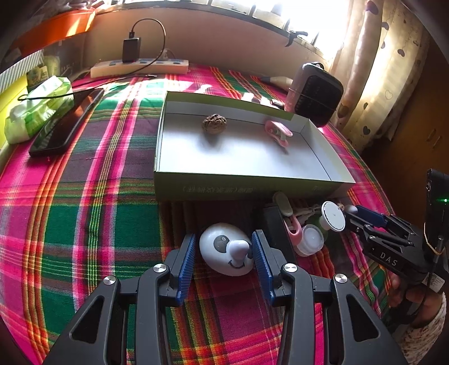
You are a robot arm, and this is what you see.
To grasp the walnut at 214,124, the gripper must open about 28mm.
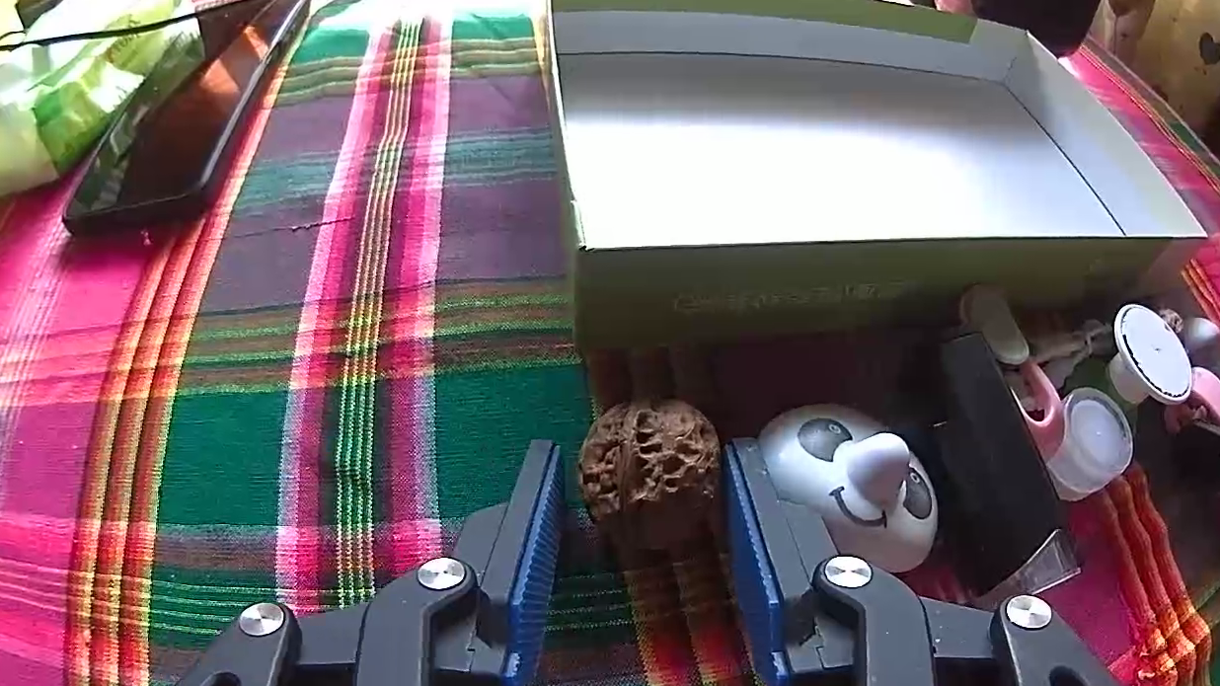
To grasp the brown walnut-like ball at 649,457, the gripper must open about 26mm.
